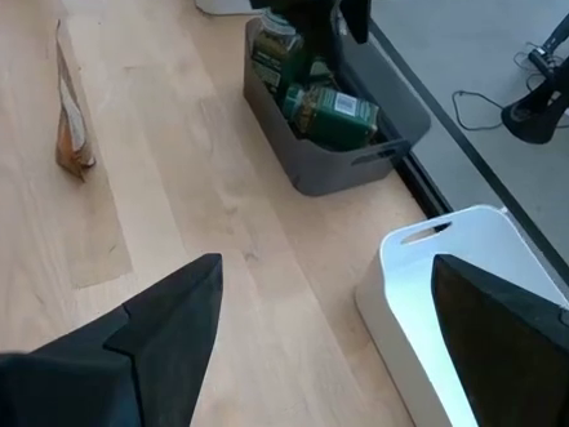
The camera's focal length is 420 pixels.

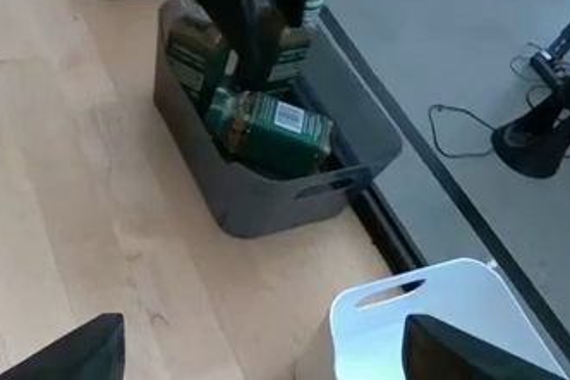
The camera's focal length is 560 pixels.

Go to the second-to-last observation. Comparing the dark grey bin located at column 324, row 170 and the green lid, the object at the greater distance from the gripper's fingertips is the green lid.
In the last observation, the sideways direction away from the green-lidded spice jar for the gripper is left.
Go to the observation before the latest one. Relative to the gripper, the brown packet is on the left.
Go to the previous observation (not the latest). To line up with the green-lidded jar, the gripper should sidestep right.
